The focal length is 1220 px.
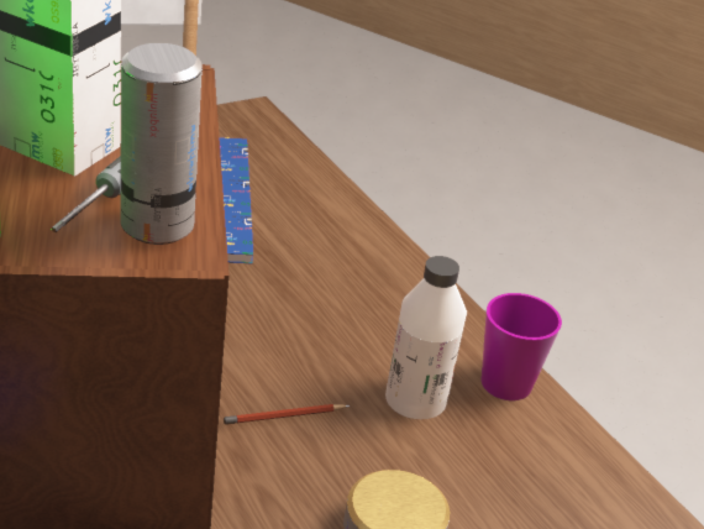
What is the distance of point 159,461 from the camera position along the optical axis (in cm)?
92.9

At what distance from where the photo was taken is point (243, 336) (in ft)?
3.941

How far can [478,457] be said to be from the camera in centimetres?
110.1

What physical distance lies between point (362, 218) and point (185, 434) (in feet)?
1.766

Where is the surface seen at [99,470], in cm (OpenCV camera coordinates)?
(-19.5, 15.9, 92.7)

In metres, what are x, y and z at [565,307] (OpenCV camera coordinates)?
(0.506, 0.102, 2.914)

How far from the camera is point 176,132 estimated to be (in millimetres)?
807

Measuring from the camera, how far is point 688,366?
2784 mm

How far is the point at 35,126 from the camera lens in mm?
914

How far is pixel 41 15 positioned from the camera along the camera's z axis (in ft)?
2.812

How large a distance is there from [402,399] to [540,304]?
0.538 feet

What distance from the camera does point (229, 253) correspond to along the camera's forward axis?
129.3cm

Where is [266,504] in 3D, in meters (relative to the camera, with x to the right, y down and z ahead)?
(-0.072, 0.203, 1.022)

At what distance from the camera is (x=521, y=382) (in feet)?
3.787

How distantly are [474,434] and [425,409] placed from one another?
2.00 inches
